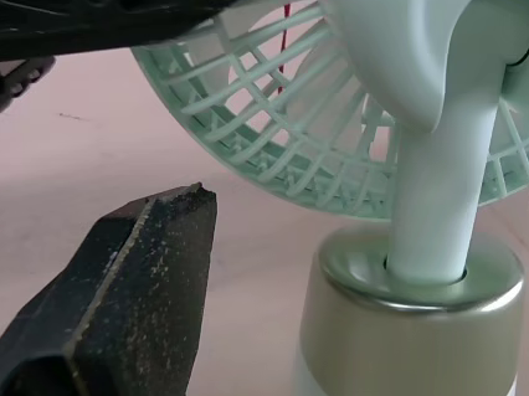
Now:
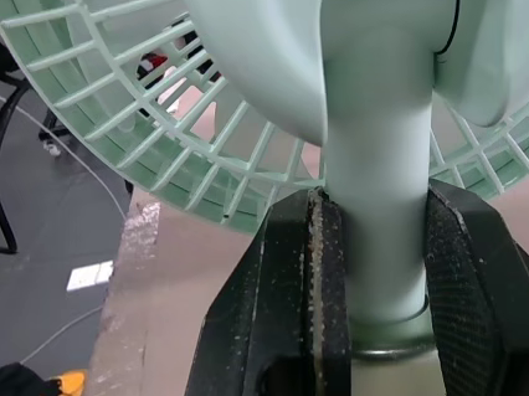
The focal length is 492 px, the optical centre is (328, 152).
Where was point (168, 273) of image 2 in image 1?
out of view
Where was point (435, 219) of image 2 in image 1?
on the gripper
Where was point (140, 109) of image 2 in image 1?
moved
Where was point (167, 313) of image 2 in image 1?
out of view
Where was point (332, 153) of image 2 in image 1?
moved
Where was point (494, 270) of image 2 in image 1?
on the gripper
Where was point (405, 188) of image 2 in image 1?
moved
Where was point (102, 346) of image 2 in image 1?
out of view
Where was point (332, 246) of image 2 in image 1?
on the gripper
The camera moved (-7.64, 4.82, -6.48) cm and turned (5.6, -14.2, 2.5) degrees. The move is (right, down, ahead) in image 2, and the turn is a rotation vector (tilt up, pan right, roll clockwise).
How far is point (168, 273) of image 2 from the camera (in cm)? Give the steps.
In image 1: out of view, so can't triangulate
Depth by eye ≈ 29.5 cm
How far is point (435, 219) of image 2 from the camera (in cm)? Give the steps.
In image 1: it moves with the camera, so can't triangulate
Depth by eye ≈ 8.2 cm
